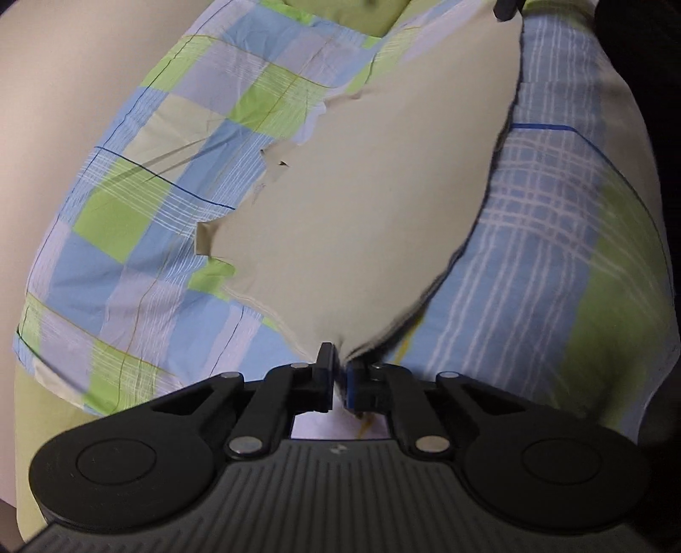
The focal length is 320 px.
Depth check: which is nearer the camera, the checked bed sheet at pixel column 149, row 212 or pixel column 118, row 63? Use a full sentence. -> In the depth comparison of the checked bed sheet at pixel column 149, row 212 and pixel column 118, row 63, the closer one is the checked bed sheet at pixel column 149, row 212.
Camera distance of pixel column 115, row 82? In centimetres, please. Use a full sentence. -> From the viewpoint of this photo, pixel column 115, row 82 is 67.4 cm away.
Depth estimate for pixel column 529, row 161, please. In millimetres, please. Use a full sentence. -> In camera coordinates, pixel column 529, row 161 has a depth of 141 mm.
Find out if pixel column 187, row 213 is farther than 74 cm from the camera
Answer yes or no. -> no
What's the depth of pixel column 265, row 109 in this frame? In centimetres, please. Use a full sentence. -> The depth of pixel column 265, row 109 is 58.1 cm.
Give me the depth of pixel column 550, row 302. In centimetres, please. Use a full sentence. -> Pixel column 550, row 302 is at a depth of 11.7 cm.
